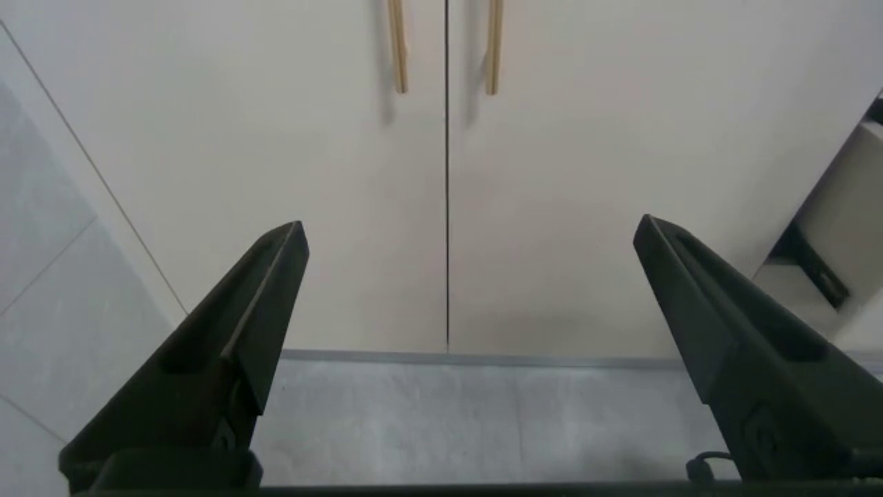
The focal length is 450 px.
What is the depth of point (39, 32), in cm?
37.6
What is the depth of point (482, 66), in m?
0.390
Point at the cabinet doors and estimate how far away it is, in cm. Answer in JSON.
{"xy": [580, 180], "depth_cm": 47.1}
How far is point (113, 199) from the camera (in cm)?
49.6
